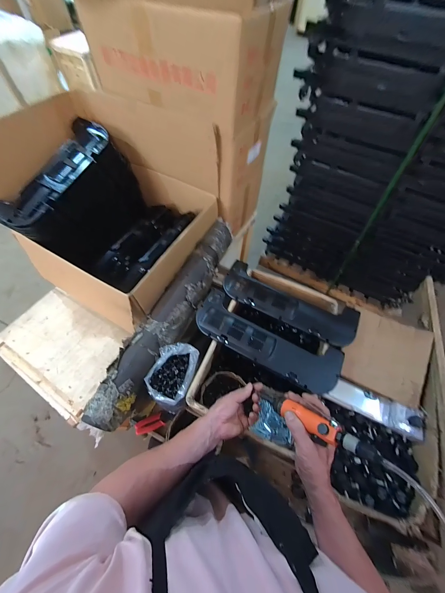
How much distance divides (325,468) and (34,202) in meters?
1.085

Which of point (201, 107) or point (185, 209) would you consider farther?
point (185, 209)

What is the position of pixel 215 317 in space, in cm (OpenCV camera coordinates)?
(-2.3, 7.1, 78.1)

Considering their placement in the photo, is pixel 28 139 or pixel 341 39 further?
pixel 341 39

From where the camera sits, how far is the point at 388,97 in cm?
93.6

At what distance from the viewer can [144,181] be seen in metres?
1.114

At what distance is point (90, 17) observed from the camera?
683 millimetres

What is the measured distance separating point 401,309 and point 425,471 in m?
1.302

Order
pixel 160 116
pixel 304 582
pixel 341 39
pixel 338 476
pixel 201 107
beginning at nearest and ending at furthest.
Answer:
1. pixel 304 582
2. pixel 338 476
3. pixel 201 107
4. pixel 160 116
5. pixel 341 39

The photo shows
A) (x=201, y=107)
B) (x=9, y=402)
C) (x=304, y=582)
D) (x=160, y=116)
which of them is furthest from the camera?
(x=9, y=402)

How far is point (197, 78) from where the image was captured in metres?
0.663

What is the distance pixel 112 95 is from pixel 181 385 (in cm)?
103.9

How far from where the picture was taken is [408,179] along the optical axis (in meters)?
1.085

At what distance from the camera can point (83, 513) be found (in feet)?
0.969

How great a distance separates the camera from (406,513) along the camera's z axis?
23.41 inches

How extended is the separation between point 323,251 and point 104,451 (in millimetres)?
1922

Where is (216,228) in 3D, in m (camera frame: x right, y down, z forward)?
(-0.027, -0.286, 0.990)

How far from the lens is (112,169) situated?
92.9 centimetres

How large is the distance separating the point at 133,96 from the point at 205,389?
3.424 feet

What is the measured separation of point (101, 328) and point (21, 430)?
3.475 feet

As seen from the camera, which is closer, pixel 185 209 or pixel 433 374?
pixel 433 374

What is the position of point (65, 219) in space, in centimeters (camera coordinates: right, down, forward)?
(-56.9, -28.0, 85.0)

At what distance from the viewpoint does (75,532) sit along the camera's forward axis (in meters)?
0.274
